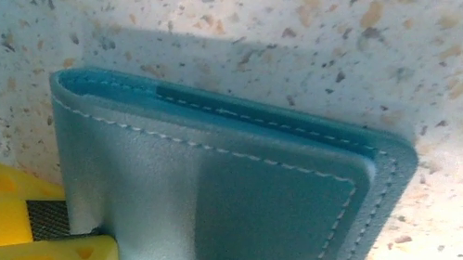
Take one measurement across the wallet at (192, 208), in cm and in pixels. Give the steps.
Physical size ~ 7.9 cm
Edge pixels: (64, 183), (372, 243)
Apparent size = sqrt((372 - 64)**2 + (243 - 183)**2) = 314 px
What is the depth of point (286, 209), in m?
0.075
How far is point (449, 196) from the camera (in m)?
0.080
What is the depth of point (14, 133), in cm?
11.2
